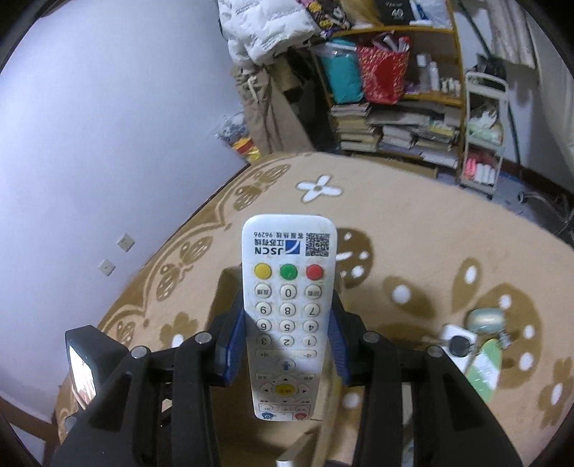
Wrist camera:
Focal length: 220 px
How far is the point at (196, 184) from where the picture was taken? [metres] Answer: About 1.250 metres.
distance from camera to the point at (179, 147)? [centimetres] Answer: About 109.4 centimetres.
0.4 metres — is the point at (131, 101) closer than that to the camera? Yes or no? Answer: No.
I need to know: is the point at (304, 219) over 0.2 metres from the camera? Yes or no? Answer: No.
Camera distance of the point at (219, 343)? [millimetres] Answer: About 77 millimetres.
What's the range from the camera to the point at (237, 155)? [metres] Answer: About 1.330 metres.
